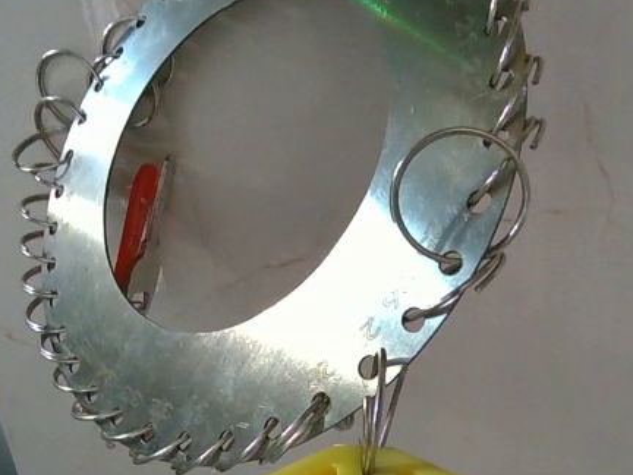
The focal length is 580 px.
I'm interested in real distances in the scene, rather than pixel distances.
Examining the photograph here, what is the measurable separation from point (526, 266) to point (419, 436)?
79mm

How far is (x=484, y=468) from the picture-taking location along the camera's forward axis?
0.22 m

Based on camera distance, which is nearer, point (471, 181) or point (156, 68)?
point (471, 181)

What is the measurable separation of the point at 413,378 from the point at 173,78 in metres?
0.13

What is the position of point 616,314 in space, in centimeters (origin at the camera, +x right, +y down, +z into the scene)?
(10.8, 2.7, 19.7)

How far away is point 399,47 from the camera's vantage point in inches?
4.36

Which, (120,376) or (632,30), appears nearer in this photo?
(120,376)

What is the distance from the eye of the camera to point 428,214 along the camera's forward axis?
0.10m

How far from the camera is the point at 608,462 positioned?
0.22 meters

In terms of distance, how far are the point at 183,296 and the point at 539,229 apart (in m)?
0.13

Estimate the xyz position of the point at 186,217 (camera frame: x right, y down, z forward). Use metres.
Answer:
(-0.043, -0.006, 0.198)

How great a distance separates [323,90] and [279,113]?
16 millimetres

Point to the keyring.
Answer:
(305, 334)

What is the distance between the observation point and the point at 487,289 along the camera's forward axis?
0.650 ft

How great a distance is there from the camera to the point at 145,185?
186mm

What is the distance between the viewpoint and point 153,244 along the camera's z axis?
0.19 m

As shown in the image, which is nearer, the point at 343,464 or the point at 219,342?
the point at 343,464

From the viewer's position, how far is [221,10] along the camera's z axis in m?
0.16
